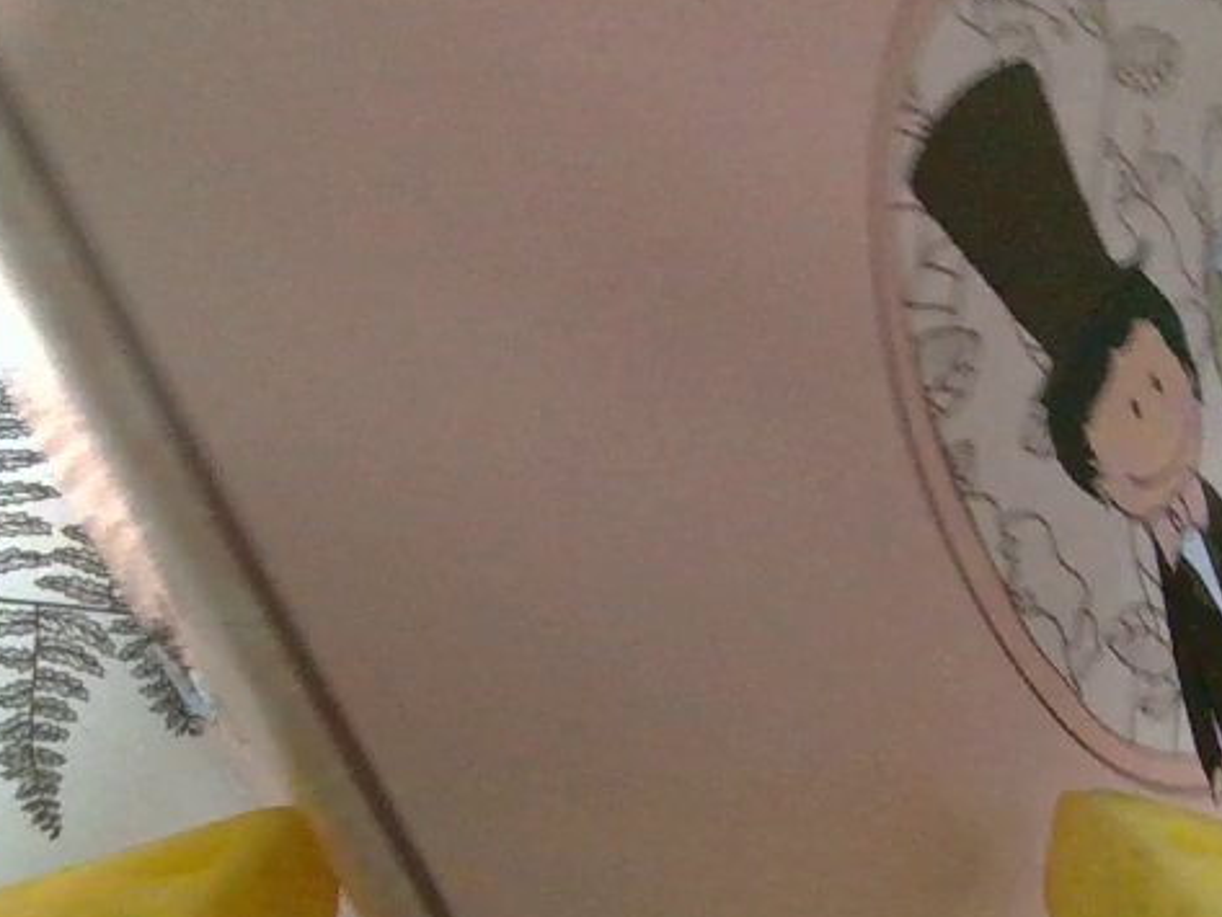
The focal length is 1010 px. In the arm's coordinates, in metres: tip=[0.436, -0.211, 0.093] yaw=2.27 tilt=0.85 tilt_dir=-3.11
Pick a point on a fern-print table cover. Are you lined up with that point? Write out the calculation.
Fern-print table cover: pixel (29, 732)
Going straight down, the gripper lands at: (692, 850)
Error right in the image ≈ -0.050 m
Error up in the image ≈ 0.008 m
Image right, in the arm's axes = (cos(yaw), sin(yaw)) = (cos(2.27), sin(2.27)) = (-0.644, 0.765)
Image up, in the arm's axes = (-sin(yaw), cos(yaw)) = (-0.765, -0.644)
Move = error right × image right + error up × image up = -0.050 × (-0.644, 0.765) + 0.008 × (-0.765, -0.644) = (0.026, -0.043) m
New position = tip + move = (0.436, -0.211) + (0.026, -0.043) = (0.462, -0.254) m
Distance to move = √(0.026² + (-0.043)²) = 0.050 m
Lined up (within 0.02 m)? 0.050 ≥ 0.02, so no
